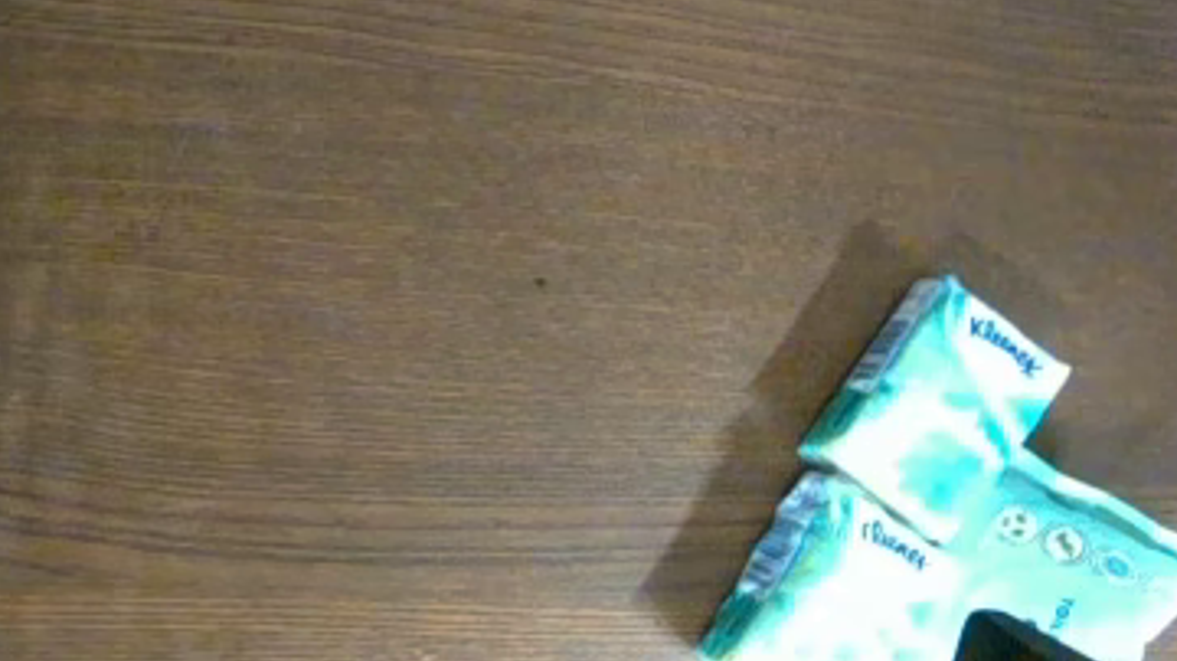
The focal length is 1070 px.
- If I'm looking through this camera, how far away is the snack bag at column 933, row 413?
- 34 centimetres.
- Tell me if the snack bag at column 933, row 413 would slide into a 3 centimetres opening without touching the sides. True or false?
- False.
